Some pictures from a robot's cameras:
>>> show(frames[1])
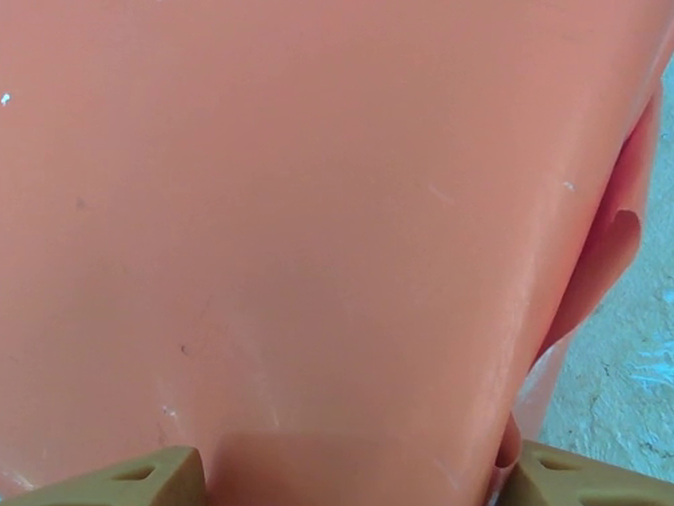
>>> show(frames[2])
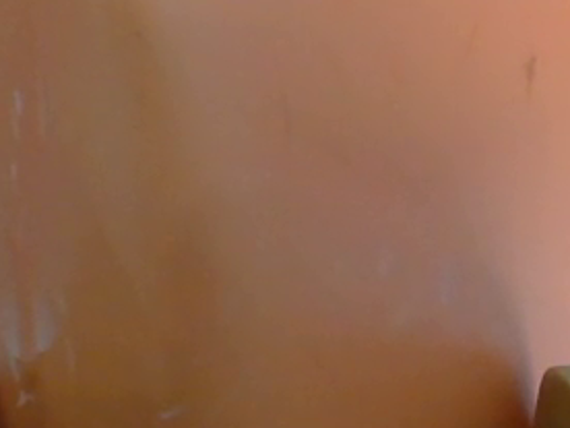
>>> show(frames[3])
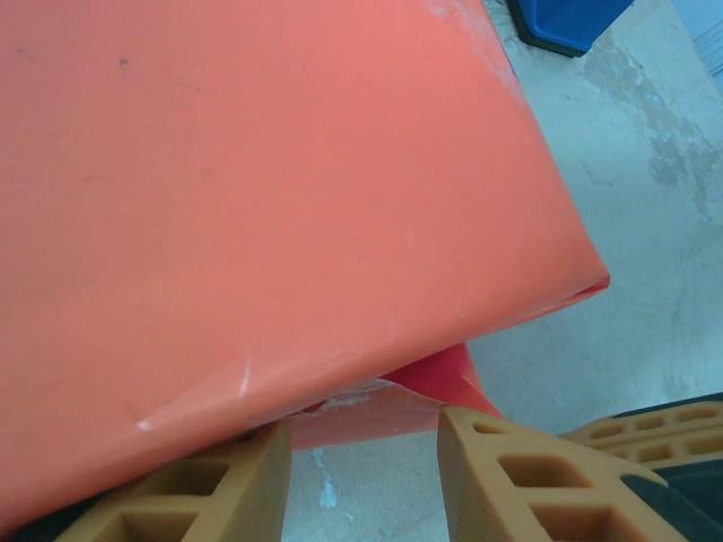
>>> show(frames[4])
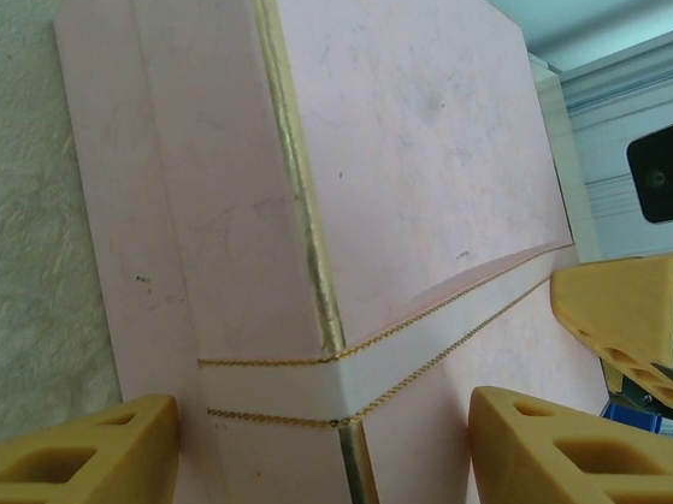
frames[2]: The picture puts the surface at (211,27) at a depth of 80 millimeters.
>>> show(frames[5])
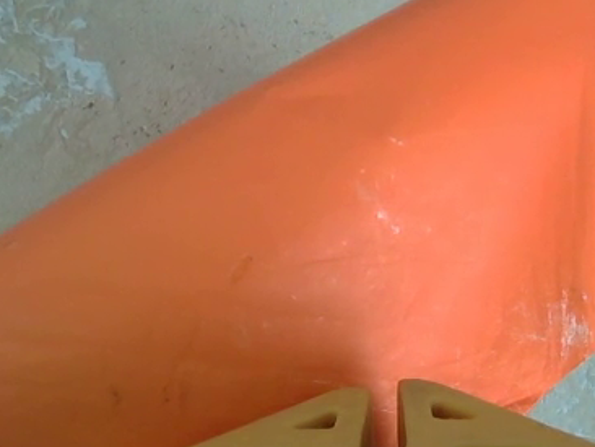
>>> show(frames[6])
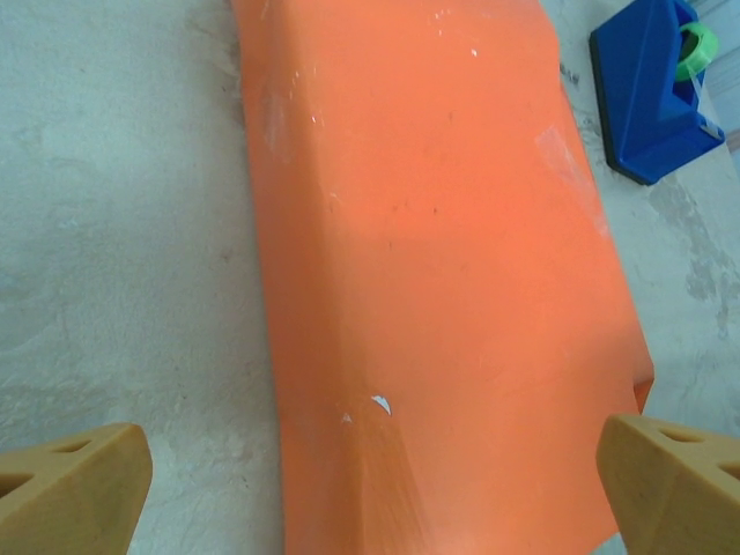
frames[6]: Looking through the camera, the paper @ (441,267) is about 153 millimeters away.
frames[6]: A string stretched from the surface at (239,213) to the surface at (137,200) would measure 41 millimeters.
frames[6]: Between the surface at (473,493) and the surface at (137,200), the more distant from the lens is the surface at (137,200).
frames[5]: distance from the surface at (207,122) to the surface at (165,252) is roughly 21 millimeters
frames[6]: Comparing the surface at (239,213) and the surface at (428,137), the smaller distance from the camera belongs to the surface at (428,137).
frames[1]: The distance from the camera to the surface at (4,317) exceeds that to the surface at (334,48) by 23 millimeters.
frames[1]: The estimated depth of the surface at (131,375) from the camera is 100 millimeters.
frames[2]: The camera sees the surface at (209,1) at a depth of 79 millimeters.
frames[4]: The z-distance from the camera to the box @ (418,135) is 100 millimeters.
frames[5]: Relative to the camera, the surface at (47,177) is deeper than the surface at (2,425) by 139 millimeters.
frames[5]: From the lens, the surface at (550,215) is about 107 millimeters away.
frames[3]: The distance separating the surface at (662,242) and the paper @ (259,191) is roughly 304 millimeters.
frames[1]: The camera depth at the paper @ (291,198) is 91 millimeters.
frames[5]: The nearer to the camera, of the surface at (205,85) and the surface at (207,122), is the surface at (207,122).
